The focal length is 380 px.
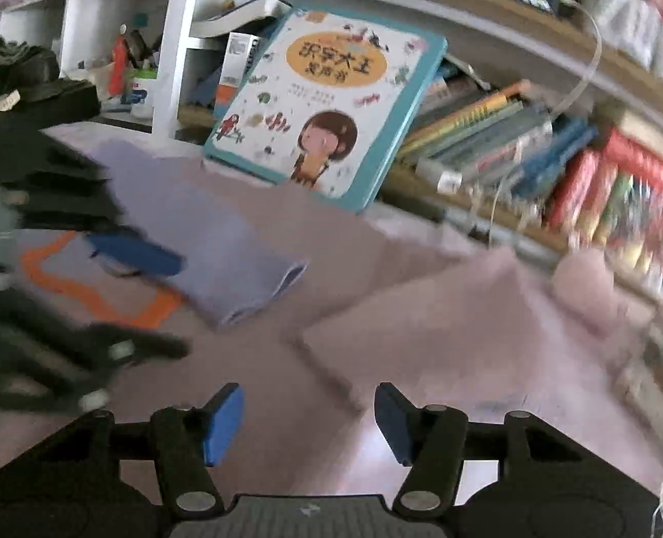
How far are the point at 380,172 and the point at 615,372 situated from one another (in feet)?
1.132

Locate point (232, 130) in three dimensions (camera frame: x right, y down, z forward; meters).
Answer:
(-0.131, -0.190, 0.484)

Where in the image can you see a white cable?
(592, 69)

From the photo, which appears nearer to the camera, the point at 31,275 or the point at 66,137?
the point at 31,275

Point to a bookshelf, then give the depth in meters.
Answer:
(498, 128), 0.495 meters

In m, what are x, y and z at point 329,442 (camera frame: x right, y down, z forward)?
(0.000, 0.085, 0.175)

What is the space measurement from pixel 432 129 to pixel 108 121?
2.010 feet

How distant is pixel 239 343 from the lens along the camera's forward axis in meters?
0.212

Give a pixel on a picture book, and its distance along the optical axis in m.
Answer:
(320, 102), 0.456 m

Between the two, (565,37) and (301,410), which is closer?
(301,410)

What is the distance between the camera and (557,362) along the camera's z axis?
0.296 metres

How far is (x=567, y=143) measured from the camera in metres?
0.471

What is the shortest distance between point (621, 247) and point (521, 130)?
23.8 centimetres

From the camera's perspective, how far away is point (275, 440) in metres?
0.167

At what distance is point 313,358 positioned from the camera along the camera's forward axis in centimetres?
21.7

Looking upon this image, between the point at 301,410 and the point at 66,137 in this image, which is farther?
the point at 66,137

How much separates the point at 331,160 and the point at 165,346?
12.89 inches

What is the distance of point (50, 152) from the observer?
13.9 cm

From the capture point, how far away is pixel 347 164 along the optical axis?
0.440m

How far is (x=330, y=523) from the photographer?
4.8 centimetres

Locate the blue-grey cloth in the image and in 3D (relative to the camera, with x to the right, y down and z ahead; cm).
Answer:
(217,255), at (-8.2, -1.0, 26.8)
